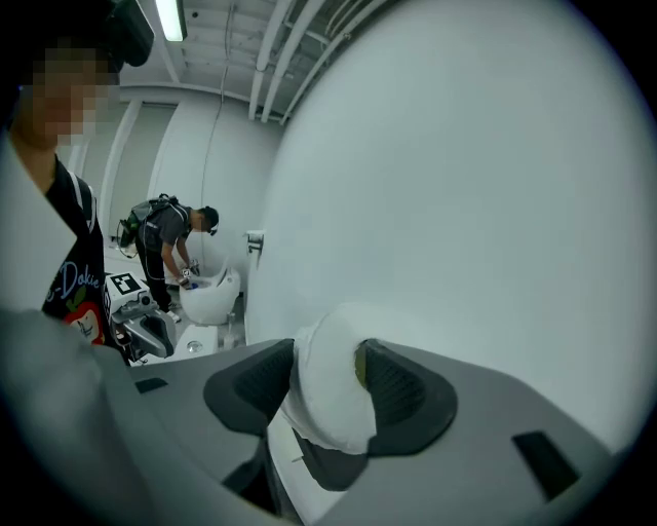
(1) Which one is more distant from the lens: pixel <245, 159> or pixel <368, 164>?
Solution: Pixel <245, 159>, by depth.
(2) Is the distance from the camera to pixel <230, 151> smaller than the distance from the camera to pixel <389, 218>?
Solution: No.
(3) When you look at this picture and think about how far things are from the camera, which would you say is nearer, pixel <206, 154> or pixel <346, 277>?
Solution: Pixel <346, 277>, by the look of it.
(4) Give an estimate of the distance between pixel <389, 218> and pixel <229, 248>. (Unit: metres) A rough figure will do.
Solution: About 1.8 metres, straight-line.
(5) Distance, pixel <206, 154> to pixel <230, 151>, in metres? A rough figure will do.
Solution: I'd say 0.3 metres.
